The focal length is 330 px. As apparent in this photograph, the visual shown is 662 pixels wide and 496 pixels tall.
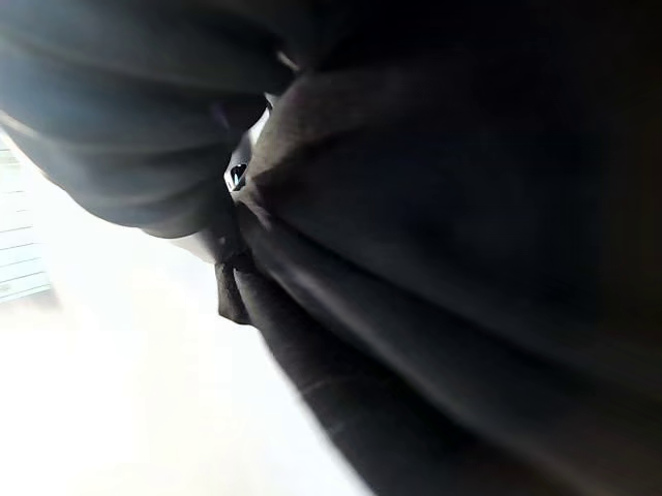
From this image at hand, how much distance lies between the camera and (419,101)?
0.075 metres

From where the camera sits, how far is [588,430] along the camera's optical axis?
0.186 ft

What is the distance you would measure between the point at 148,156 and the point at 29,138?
0.018 meters

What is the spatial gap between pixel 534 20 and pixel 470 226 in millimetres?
40

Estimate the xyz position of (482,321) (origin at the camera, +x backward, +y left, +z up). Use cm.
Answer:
(-6.8, -3.5, -1.2)

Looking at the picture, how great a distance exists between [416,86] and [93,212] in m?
0.078

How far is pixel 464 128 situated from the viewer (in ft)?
0.235

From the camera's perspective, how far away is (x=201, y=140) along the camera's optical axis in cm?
6.3

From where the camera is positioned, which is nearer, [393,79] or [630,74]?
[630,74]

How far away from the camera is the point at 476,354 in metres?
0.065

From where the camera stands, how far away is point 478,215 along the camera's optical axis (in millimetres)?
73

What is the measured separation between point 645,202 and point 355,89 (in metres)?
0.062

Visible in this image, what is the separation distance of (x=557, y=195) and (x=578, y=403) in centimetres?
3.9

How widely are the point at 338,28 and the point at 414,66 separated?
0.018 meters

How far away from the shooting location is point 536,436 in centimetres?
5.7

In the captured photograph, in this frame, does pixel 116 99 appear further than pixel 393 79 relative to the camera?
No

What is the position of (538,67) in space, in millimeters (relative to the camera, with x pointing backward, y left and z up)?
(-62, -42, 37)

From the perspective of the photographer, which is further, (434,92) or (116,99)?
(434,92)

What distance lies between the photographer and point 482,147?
0.070 meters

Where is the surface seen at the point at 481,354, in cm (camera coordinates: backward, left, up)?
(-6.5, -3.3, -1.8)

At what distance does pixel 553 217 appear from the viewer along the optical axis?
0.211 feet
